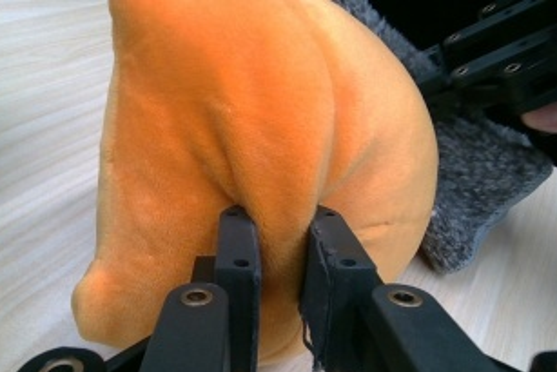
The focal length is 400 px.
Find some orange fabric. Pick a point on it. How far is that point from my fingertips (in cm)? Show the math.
Where the fingertips would meet: at (276, 244), depth ≈ 11.4 cm
Orange fabric: at (258, 118), depth ≈ 8.9 cm
Forward = object depth - fingertip depth = 8.9 - 11.4 = -2.5 cm
Right of the fingertips ≈ -0.6 cm
Down from the fingertips ≈ -3.0 cm
Distance = √(forward² + right² + down²) = √((-2.5)² + (-0.6)² + (-3.0)²) = 4.0 cm
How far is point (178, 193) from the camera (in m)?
0.101
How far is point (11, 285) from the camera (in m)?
0.159
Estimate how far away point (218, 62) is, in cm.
8.9
